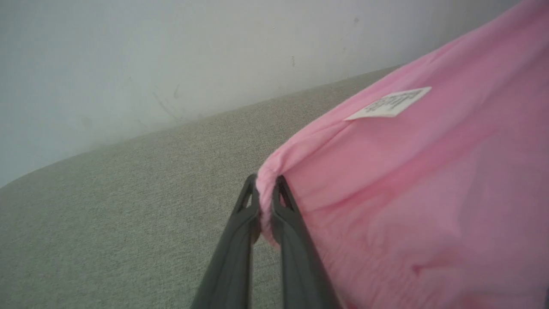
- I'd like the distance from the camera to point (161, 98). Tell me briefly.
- Seen from the camera, point (161, 98) lies at a depth of 37.3 cm.
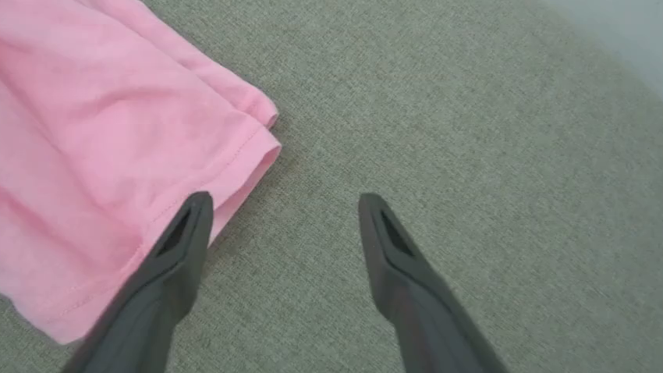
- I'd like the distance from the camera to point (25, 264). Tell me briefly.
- Seen from the camera, point (25, 264) lies at a depth of 15.0 cm.
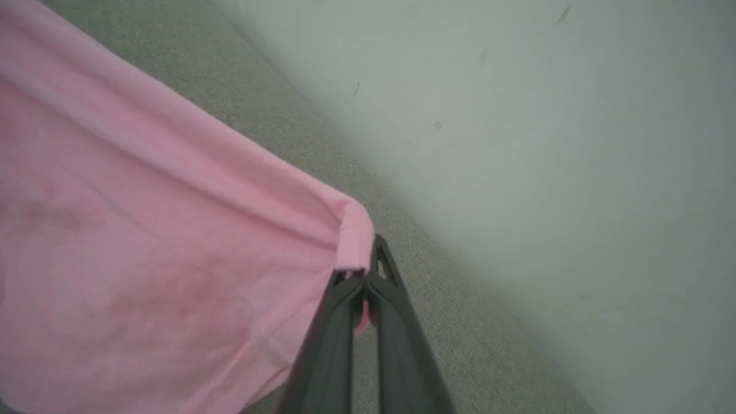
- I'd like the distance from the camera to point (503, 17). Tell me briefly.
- Seen from the camera, point (503, 17) lies at a depth of 24.3 cm.
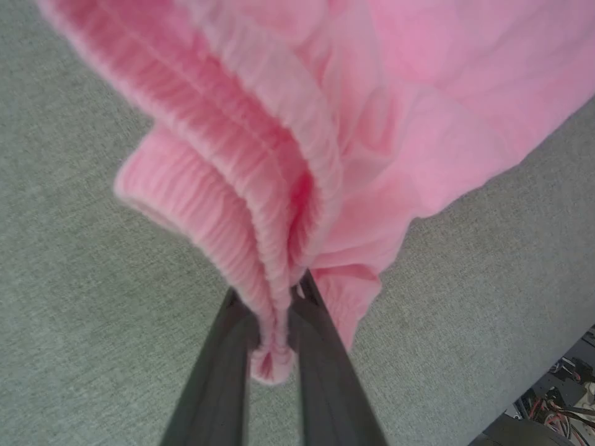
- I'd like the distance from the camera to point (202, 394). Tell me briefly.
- Seen from the camera, point (202, 394) lies at a depth of 5.7 cm.
